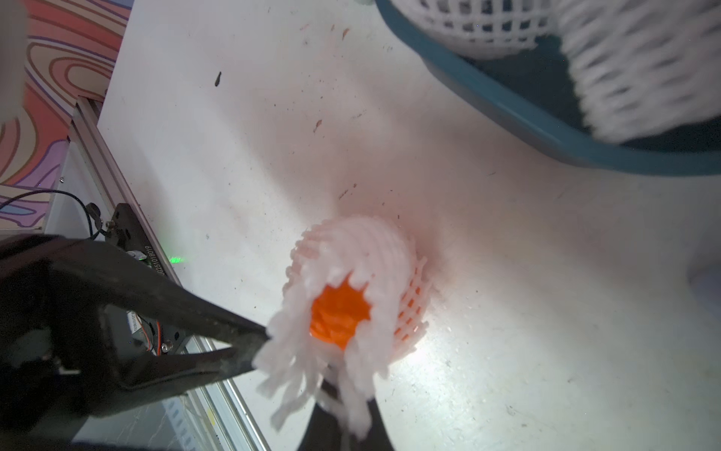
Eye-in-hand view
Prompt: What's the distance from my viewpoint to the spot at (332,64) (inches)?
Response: Depth: 7.7 in.

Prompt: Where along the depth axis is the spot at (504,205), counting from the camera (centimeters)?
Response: Roughly 14.6 cm.

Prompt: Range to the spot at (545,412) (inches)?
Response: I'd say 5.5 in.

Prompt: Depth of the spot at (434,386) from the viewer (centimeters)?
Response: I'd say 16.8 cm.

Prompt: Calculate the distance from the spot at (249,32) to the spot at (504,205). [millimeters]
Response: Approximately 254 mm.

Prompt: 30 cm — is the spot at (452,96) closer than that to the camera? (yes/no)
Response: yes

